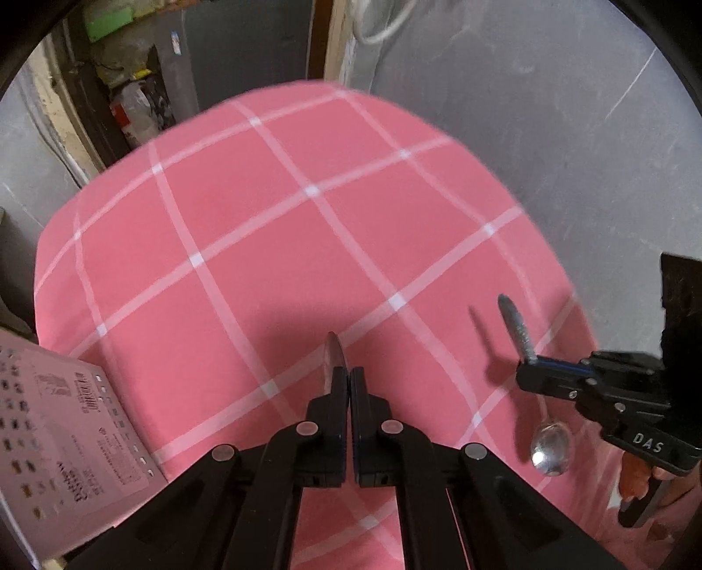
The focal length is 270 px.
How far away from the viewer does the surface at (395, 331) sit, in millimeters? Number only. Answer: 175
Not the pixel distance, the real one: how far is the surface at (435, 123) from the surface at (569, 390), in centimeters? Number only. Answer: 73.0
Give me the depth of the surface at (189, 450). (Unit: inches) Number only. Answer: 5.3
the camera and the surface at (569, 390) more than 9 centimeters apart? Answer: Yes.
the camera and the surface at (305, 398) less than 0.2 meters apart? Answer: Yes.
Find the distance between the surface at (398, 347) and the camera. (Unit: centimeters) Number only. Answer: 17.2
